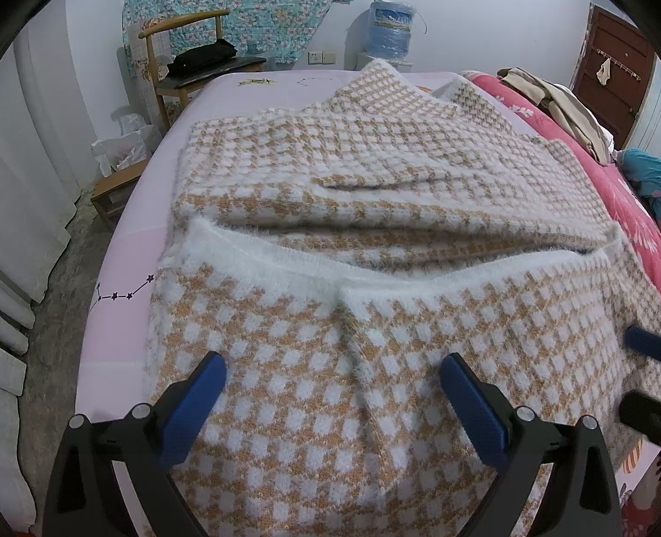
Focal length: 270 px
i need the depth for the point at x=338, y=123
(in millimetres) 186 mm
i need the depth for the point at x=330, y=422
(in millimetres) 92 mm
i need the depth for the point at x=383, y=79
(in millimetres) 262 mm
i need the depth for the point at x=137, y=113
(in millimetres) 1066 mm
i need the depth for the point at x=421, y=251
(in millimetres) 136 mm
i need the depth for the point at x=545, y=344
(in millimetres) 94 mm
